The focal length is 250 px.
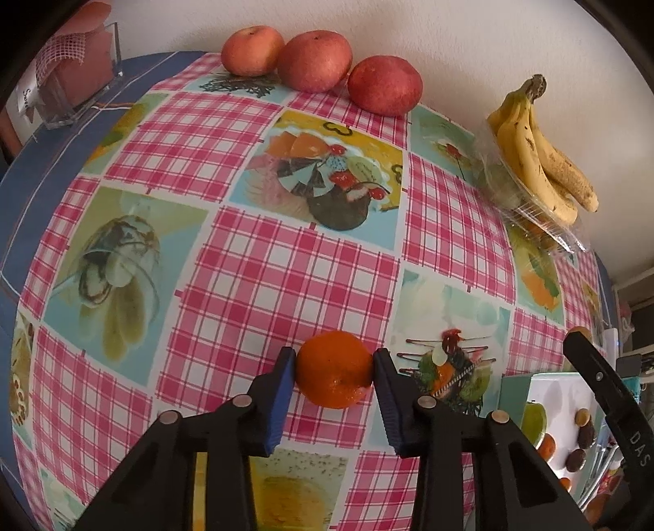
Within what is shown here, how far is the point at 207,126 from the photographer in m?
0.16

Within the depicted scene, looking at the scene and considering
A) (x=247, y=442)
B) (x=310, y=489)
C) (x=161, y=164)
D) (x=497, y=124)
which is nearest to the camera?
(x=247, y=442)

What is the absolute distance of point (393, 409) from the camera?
79 millimetres

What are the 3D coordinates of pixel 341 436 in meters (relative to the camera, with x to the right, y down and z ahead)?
(0.006, 0.086, 0.126)

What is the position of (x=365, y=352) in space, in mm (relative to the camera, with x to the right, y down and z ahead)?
(16, 30, 114)

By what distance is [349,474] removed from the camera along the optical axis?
0.12m

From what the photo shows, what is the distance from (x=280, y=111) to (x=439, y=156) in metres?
0.17

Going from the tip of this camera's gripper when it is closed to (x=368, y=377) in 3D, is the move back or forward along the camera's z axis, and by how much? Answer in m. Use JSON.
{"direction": "back", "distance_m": 0.019}

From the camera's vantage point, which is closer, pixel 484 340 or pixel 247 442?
pixel 247 442

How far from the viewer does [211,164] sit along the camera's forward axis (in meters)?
0.15

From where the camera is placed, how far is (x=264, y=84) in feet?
0.63

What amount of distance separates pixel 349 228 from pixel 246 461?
14.1 cm

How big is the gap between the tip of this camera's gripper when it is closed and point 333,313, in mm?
25

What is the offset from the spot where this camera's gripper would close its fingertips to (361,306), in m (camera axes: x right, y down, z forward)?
(0.018, -0.023, 0.019)

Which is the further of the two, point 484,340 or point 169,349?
point 484,340

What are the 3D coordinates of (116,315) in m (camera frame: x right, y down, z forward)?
(-0.130, 0.017, 0.110)

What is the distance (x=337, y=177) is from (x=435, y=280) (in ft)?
0.33

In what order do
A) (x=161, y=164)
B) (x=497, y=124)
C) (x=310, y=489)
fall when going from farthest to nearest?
(x=497, y=124) > (x=161, y=164) > (x=310, y=489)

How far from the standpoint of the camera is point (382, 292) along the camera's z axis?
6.09 inches

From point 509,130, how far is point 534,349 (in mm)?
207

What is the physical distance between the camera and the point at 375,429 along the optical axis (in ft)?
0.43

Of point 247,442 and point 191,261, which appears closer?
point 247,442

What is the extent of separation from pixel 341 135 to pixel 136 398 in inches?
9.62

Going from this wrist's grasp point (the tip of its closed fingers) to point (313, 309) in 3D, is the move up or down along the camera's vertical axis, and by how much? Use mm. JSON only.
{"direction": "up", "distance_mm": 22}

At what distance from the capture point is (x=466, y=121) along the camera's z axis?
0.26 m

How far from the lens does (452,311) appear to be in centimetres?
16.4

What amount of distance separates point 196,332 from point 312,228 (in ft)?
0.31
